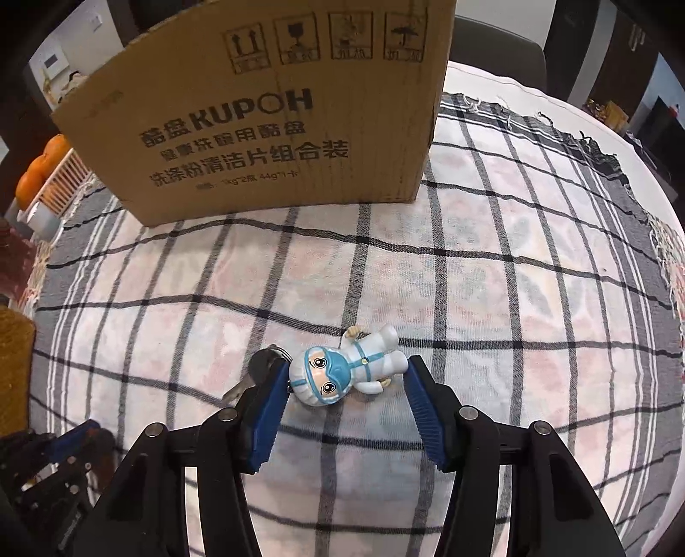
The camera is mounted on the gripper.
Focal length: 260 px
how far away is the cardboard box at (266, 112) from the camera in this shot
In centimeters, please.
10.1 cm
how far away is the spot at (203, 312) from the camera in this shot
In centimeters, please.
15.3 cm
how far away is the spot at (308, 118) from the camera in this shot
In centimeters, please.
10.8 cm
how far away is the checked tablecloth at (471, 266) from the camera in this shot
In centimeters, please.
15.7 cm
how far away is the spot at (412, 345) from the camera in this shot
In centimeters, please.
14.1 cm
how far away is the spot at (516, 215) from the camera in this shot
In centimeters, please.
17.3 cm
